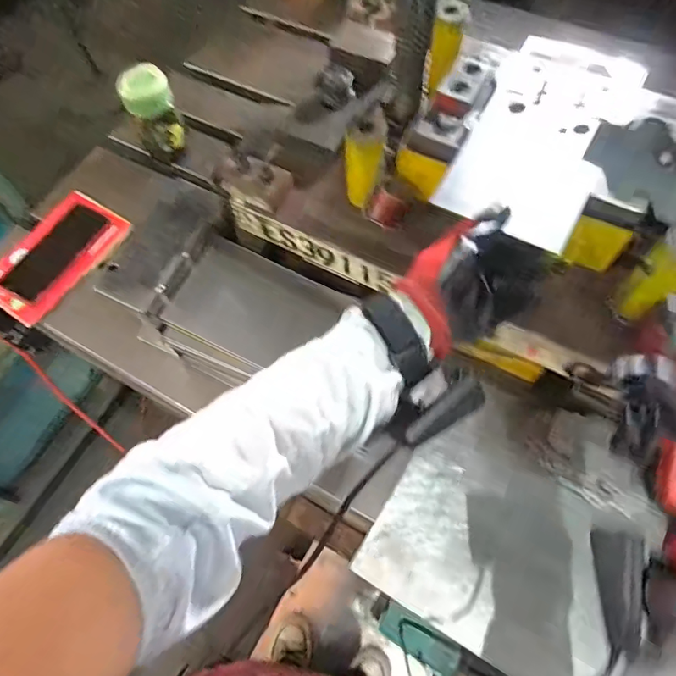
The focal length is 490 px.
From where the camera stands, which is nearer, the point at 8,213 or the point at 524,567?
the point at 524,567

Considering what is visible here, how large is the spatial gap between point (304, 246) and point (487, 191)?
20.9cm

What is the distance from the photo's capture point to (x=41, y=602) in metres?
0.20

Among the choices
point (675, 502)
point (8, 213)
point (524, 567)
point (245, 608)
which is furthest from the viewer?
point (245, 608)

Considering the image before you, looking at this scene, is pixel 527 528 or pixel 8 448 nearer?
pixel 527 528

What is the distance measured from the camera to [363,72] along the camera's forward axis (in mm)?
585

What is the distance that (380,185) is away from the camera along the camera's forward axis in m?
0.51

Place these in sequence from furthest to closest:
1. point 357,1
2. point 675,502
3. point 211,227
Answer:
point 357,1 → point 211,227 → point 675,502

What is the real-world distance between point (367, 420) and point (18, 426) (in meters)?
1.26

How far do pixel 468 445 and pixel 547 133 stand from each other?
1.098 feet

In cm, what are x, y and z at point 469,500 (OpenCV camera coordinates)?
(14.4, 17.7, 53.4)

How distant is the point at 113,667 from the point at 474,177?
0.45 m

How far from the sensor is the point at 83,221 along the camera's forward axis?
2.480 ft

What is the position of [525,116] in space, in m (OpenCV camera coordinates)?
(0.186, -0.220, 0.485)

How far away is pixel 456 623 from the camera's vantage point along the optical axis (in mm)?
486

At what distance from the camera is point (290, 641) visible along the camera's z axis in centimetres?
114.4

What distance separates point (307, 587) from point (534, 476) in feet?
3.07

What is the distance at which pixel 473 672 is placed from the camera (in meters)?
1.11

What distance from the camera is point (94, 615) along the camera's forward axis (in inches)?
8.05

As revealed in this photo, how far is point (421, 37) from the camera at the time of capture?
0.49 meters

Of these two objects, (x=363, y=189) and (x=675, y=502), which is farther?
(x=363, y=189)

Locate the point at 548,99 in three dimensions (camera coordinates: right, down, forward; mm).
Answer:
(212, -240, 492)

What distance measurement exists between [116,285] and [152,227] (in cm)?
8.1
